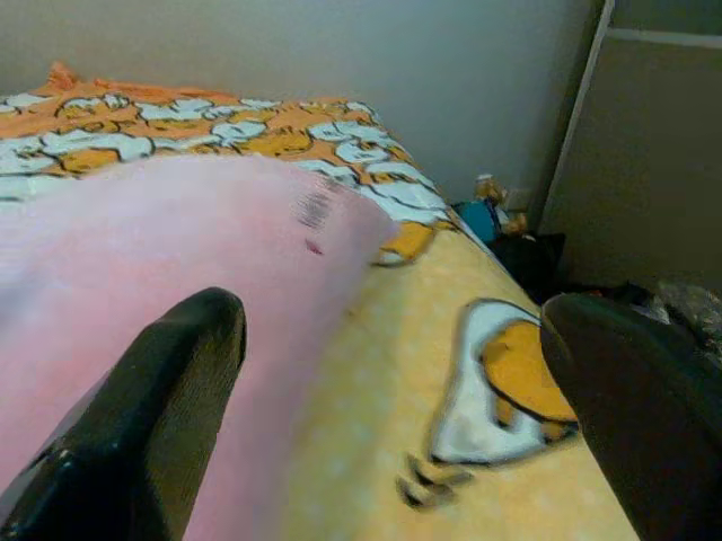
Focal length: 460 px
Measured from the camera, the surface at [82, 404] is 6 cm away.
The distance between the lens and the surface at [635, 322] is 8 cm.
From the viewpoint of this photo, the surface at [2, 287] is 20 cm away.
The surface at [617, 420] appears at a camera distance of 8 cm.
